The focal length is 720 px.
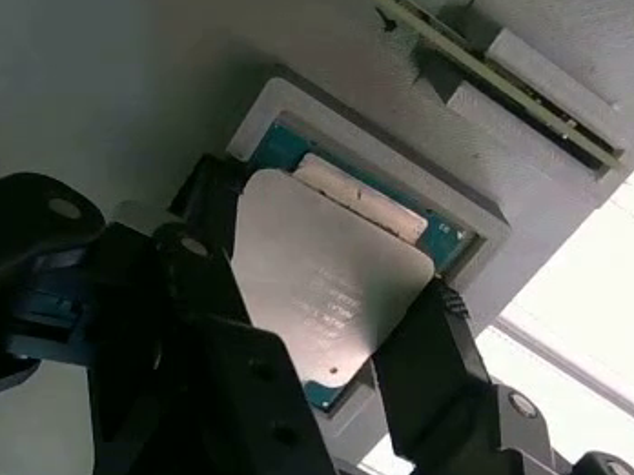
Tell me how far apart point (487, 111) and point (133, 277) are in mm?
64

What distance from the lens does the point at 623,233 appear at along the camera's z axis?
166 mm

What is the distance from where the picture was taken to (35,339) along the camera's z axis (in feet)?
0.326

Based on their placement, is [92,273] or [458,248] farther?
[458,248]

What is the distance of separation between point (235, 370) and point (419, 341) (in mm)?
68

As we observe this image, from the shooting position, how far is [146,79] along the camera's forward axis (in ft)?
0.466

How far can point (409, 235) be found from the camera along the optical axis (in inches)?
5.74

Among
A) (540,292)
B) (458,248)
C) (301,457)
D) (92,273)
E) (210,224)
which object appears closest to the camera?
(301,457)

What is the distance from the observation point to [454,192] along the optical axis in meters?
0.143

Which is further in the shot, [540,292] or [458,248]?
[540,292]

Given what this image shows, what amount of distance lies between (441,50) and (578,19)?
30 mm

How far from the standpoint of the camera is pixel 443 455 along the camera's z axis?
12.0 cm

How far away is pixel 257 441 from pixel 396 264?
76 millimetres

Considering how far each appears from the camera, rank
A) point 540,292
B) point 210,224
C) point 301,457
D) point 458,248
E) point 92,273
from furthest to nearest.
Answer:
1. point 540,292
2. point 458,248
3. point 210,224
4. point 92,273
5. point 301,457

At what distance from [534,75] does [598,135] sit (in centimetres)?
1.5

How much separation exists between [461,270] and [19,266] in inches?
3.51

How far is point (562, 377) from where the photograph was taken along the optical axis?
184mm

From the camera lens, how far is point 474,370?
0.429ft

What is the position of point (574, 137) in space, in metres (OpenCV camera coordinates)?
(0.043, -0.017, 0.126)

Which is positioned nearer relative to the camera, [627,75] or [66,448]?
[627,75]

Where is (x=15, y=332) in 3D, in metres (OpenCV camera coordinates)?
(-0.042, 0.013, 0.098)

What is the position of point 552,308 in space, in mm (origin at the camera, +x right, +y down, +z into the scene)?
(56, 17, 174)

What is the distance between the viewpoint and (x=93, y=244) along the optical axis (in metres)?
0.106
